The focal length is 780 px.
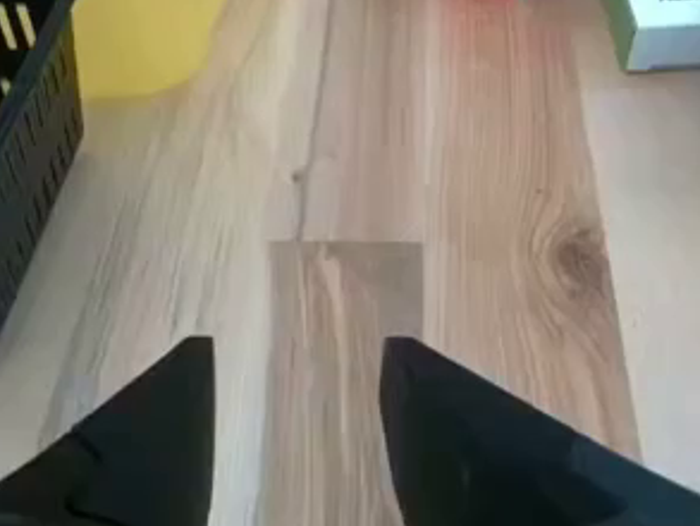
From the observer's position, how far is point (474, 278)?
0.646 ft

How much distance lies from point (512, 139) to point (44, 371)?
14.2 cm

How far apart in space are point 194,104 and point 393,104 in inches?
2.48

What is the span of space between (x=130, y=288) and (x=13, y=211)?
0.124 ft

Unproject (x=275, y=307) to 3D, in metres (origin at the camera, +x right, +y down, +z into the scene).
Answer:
(-0.019, 0.011, 0.195)

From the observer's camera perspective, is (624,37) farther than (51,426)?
Yes

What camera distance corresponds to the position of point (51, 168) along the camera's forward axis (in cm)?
20.3

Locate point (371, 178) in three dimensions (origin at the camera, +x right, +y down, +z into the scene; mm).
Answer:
(5, -24, 220)

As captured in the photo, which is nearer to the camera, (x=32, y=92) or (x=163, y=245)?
(x=32, y=92)

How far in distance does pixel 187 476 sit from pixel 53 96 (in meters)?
0.143

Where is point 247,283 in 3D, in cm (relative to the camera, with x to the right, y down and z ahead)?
(-2.7, 0.5, 20.0)

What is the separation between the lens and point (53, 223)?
21.6 cm

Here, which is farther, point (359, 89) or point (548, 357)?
point (359, 89)

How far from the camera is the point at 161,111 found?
0.243 meters

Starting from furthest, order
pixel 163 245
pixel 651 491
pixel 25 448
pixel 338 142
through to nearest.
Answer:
pixel 338 142
pixel 163 245
pixel 25 448
pixel 651 491

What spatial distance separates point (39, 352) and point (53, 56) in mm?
75

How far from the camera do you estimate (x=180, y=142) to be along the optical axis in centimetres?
23.4

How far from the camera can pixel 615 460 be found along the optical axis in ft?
0.244

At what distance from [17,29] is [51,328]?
0.286ft

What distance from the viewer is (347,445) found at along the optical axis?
17.1cm

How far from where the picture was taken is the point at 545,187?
21.4 centimetres

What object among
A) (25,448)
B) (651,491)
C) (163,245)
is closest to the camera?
(651,491)

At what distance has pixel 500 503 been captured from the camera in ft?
0.238
